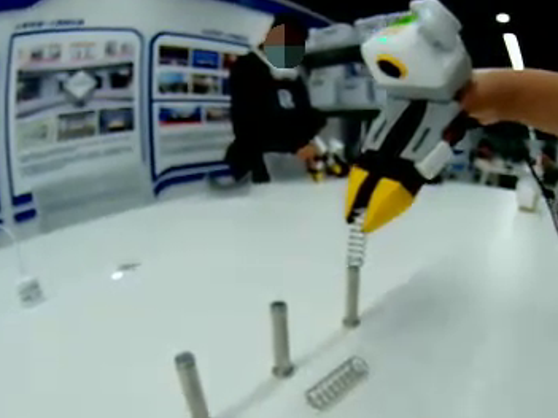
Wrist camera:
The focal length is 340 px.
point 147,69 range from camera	208.5 centimetres
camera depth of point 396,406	18.6 centimetres
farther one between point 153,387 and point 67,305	point 67,305
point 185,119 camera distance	236.5 centimetres
